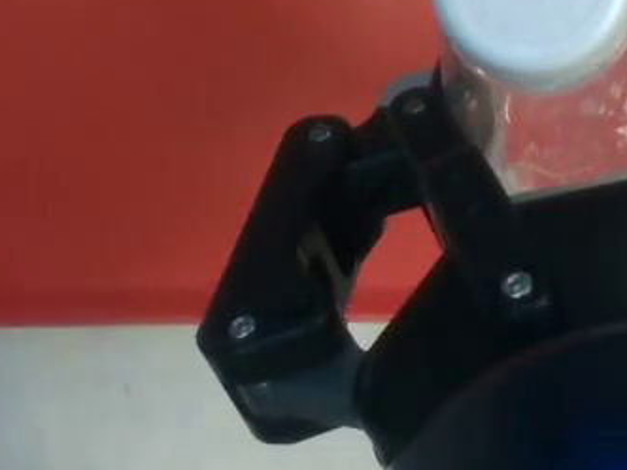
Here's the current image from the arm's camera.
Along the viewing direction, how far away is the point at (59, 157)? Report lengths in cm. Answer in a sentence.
That's 42.9 cm.

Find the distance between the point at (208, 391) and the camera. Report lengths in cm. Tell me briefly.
Roughly 47.6 cm from the viewpoint.

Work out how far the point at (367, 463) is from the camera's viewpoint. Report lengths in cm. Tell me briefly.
50.6 cm.

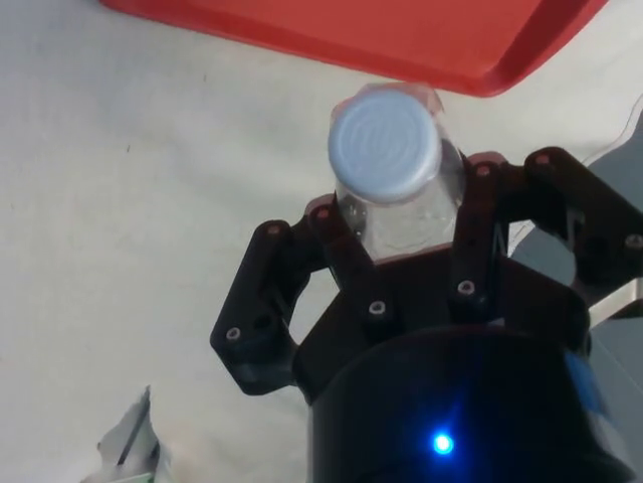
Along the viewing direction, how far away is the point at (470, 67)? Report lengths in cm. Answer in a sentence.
That's 49.4 cm.

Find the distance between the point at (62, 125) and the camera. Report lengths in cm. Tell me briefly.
Roughly 36.4 cm from the viewpoint.

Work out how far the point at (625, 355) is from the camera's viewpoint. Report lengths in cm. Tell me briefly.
130.6 cm.

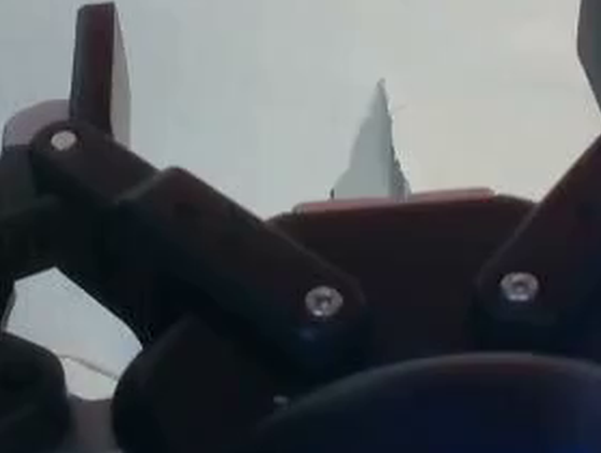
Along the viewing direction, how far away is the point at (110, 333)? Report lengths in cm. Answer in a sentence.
That's 83.5 cm.

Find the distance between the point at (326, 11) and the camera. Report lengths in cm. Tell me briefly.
Roughly 65.6 cm from the viewpoint.

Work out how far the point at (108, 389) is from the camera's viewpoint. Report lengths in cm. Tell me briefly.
85.6 cm.

